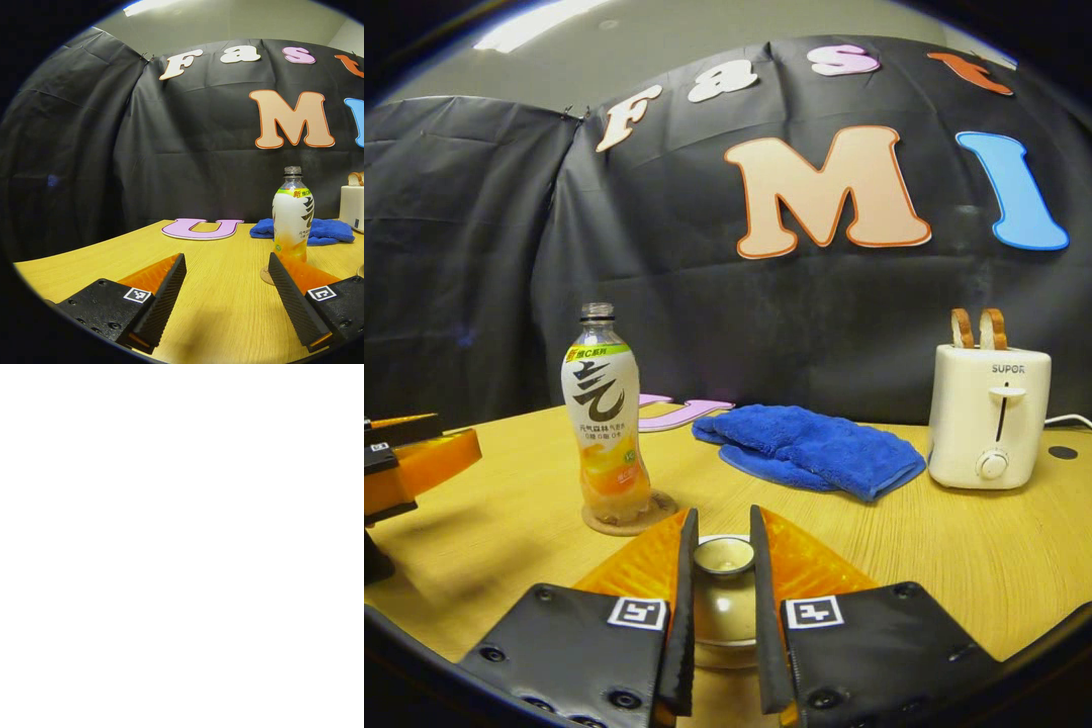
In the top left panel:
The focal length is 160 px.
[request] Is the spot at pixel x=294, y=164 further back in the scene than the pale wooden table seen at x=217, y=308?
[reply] yes
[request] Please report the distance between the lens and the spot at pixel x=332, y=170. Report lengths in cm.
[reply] 48.9
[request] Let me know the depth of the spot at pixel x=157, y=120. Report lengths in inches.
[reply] 36.4
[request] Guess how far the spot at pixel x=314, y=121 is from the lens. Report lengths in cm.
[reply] 50.5
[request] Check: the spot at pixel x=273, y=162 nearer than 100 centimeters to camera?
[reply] yes
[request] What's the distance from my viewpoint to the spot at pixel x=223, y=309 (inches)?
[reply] 6.2
